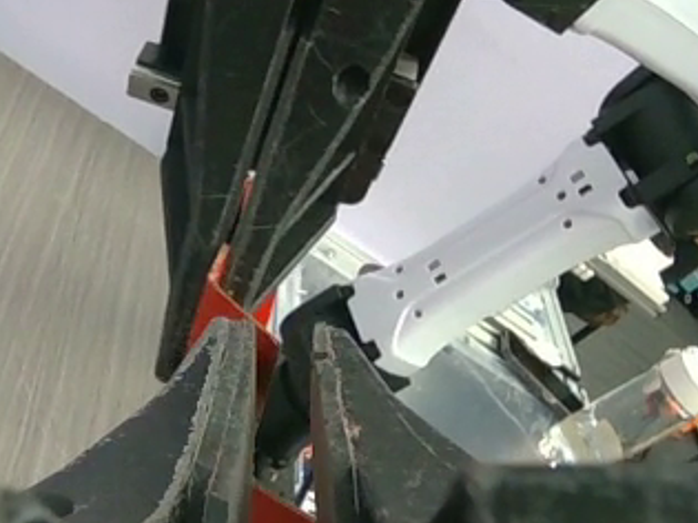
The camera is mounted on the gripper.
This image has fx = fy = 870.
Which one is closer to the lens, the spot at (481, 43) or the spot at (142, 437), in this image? The spot at (142, 437).
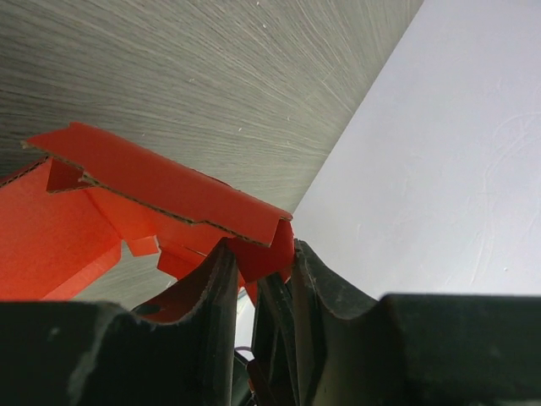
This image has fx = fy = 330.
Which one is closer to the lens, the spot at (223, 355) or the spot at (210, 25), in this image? The spot at (223, 355).
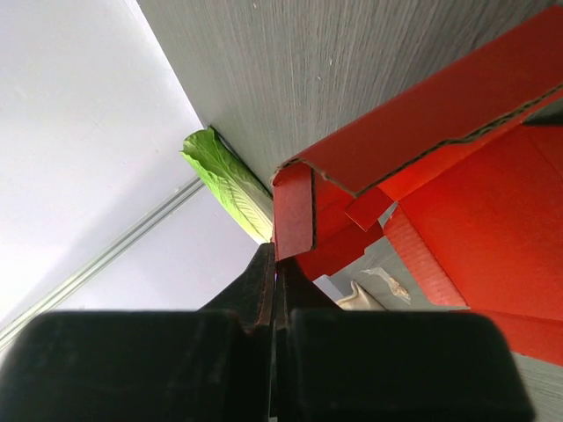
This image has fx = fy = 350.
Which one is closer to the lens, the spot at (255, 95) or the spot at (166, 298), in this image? The spot at (255, 95).
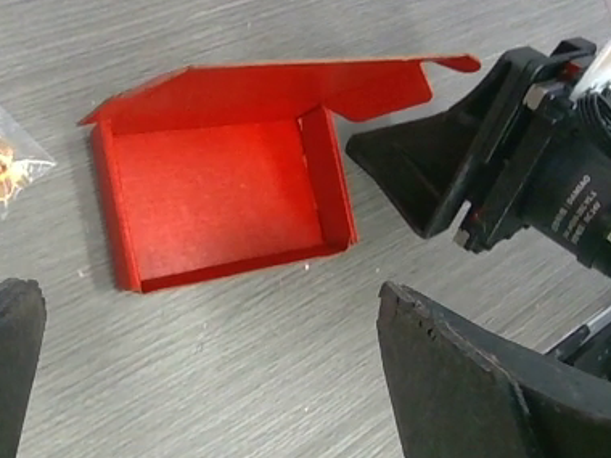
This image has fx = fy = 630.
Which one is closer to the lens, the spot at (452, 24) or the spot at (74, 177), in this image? The spot at (74, 177).
